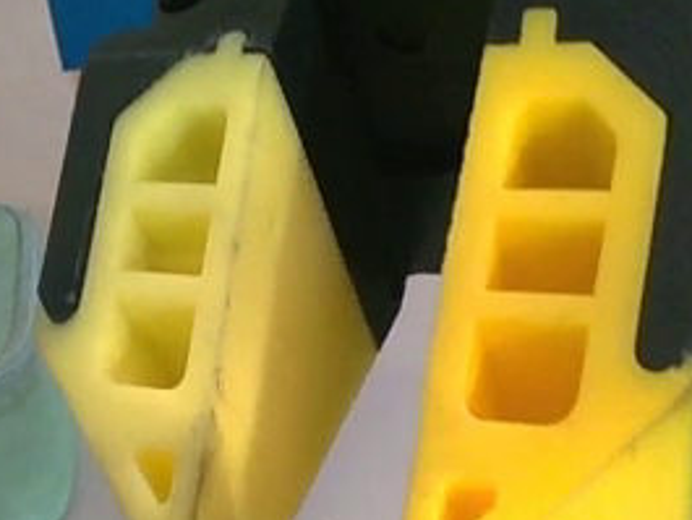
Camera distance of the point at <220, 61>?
12.5 centimeters
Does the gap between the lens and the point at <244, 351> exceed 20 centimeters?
no
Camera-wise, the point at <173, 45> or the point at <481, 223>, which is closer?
the point at <481, 223>
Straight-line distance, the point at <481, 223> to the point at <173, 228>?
3.7 centimeters
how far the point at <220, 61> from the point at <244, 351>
3.6 centimeters
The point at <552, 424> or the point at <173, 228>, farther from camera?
the point at <173, 228>
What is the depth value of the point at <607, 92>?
10.6 centimeters
